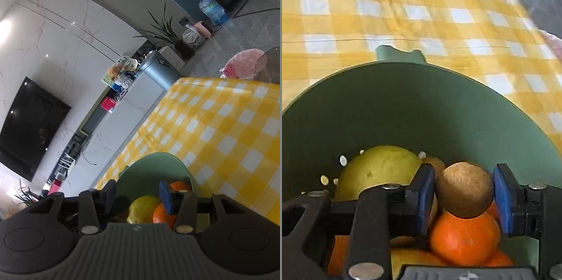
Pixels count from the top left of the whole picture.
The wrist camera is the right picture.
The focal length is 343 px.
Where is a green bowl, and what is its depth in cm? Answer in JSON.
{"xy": [393, 106], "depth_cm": 21.7}
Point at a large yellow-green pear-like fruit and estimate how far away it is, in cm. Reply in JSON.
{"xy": [379, 168], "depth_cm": 17.9}
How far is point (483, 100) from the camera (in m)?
0.234
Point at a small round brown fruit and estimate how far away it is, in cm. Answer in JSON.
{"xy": [465, 189], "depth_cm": 13.0}
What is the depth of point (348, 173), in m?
0.177
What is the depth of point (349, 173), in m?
0.177
